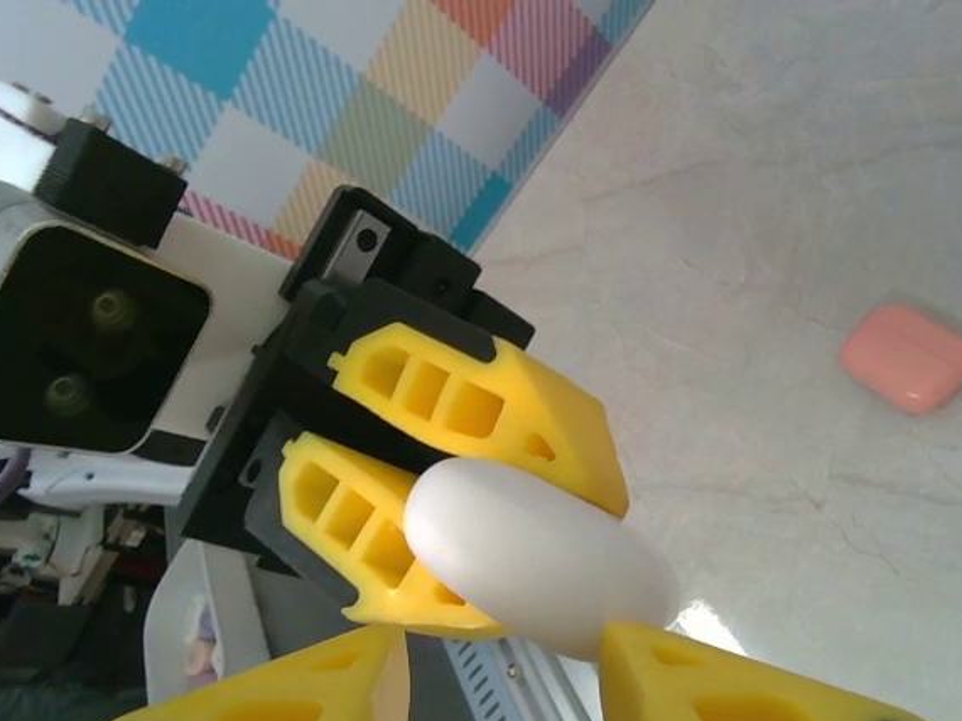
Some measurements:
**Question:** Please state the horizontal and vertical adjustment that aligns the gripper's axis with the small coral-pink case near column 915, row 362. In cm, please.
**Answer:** right: 21.1 and down: 5.4

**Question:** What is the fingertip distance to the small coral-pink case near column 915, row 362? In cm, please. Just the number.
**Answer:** 32.5

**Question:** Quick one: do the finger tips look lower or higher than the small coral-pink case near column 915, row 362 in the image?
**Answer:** lower

